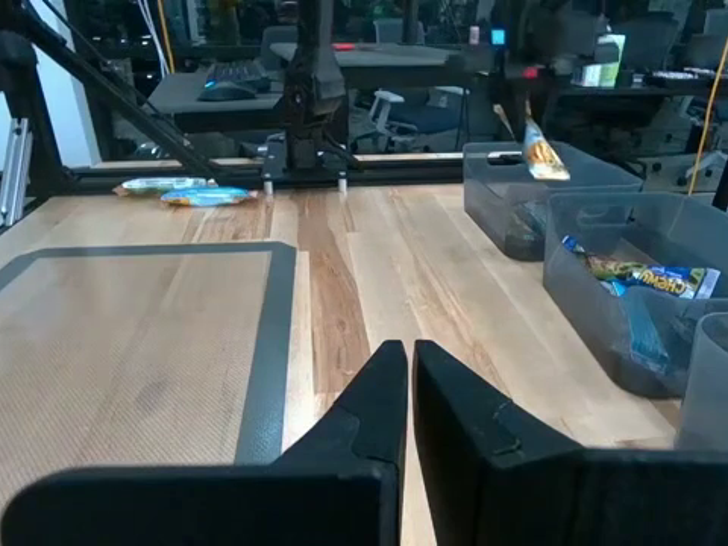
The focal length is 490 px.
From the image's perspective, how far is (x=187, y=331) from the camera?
1.310 feet

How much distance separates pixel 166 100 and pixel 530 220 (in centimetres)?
93.6

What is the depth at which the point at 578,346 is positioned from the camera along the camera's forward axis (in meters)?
0.387

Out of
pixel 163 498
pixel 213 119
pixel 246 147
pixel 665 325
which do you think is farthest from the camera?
pixel 213 119

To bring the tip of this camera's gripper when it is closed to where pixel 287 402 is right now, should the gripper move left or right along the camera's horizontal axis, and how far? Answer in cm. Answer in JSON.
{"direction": "left", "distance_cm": 6.0}

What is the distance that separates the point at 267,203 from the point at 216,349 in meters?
0.337

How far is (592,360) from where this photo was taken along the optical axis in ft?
1.218

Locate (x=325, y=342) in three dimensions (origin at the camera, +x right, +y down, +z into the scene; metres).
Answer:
(-0.030, 0.054, 0.387)

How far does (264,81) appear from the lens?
1162 millimetres

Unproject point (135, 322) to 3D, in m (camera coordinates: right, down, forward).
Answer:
(-0.193, 0.042, 0.413)

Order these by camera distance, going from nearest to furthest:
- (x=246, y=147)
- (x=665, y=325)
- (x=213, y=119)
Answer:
(x=665, y=325) < (x=246, y=147) < (x=213, y=119)

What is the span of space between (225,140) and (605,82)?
1.988m

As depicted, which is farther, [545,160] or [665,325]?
[545,160]

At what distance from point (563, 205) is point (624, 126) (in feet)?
11.590

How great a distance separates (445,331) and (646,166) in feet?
12.240

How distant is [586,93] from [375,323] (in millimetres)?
2257

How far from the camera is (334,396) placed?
33.1 cm

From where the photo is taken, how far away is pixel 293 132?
69.8 cm

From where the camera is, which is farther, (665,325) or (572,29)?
(572,29)

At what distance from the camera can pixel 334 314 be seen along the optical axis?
42.5cm

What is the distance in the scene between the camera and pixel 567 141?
3.488 meters

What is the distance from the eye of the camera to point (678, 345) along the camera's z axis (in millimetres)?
332

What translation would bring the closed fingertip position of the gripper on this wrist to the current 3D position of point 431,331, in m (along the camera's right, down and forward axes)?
(0.046, 0.029, 0.295)

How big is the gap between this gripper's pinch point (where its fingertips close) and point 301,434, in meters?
0.213

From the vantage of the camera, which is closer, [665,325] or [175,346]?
[665,325]

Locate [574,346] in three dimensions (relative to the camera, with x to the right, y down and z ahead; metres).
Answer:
(0.164, 0.058, 0.387)

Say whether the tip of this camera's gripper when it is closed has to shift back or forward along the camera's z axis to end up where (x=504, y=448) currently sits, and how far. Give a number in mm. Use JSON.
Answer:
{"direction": "back", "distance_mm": 49}
